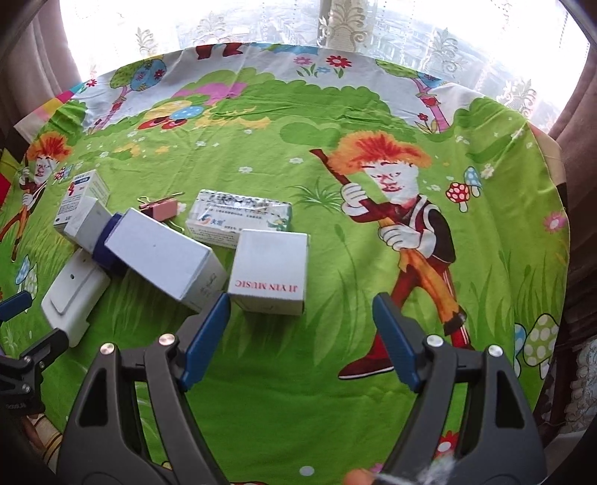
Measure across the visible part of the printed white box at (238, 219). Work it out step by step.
Actual size ≈ 3.8 cm
Edges: (234, 247), (242, 195)
Size in the image = √((242 − 234)² + (247 − 195)²) = 53 px
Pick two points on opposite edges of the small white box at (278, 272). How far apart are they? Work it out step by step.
Actual size ≈ 4.0 cm
Edges: (232, 269), (306, 274)
Size in the image = √((306 − 232)² + (274 − 269)²) = 74 px
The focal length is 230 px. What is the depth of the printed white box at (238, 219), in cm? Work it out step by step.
Distance from the camera = focal length × actual size ÷ size in the image = 230 × 3.8 ÷ 53 = 16.5 cm
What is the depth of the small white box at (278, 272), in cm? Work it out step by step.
Distance from the camera = focal length × actual size ÷ size in the image = 230 × 4.0 ÷ 74 = 12.4 cm
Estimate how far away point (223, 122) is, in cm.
25.6
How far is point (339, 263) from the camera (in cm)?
16.7
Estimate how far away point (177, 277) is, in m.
0.112
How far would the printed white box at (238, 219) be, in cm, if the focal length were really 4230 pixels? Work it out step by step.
Distance from the camera = focal length × actual size ÷ size in the image = 4230 × 3.8 ÷ 53 = 303.3 cm
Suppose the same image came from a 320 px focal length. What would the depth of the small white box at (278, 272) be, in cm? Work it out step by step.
Distance from the camera = focal length × actual size ÷ size in the image = 320 × 4.0 ÷ 74 = 17.3 cm
